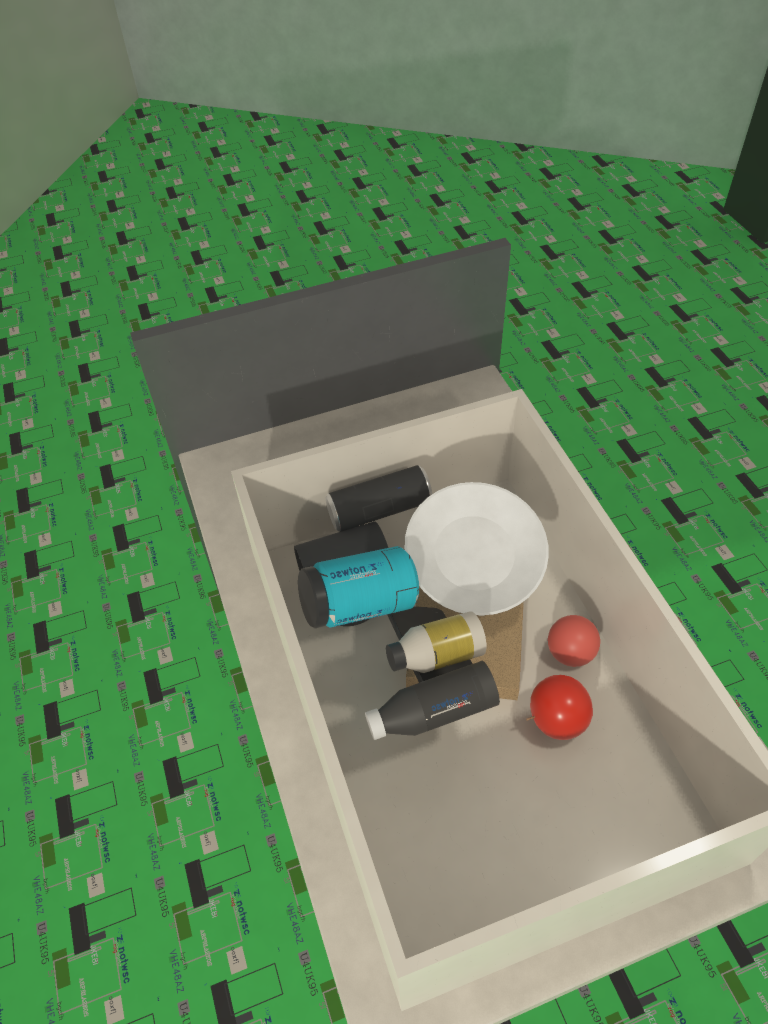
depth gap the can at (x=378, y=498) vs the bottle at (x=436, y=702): 21.4 centimetres
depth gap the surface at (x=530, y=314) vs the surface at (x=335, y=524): 177.6 centimetres
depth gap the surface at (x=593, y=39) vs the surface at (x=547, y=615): 208.0 centimetres
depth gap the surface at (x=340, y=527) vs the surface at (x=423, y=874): 18.0 centimetres
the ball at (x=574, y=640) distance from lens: 100.9 centimetres
